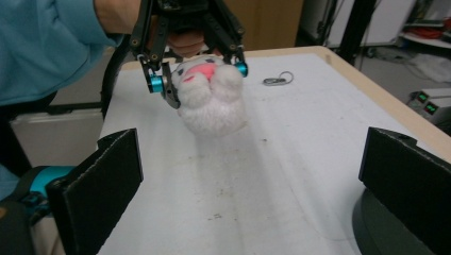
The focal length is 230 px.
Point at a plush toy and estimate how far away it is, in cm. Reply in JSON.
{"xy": [207, 80], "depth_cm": 16.1}
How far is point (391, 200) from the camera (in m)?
0.080
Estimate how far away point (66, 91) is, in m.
1.620
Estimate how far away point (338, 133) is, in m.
0.380
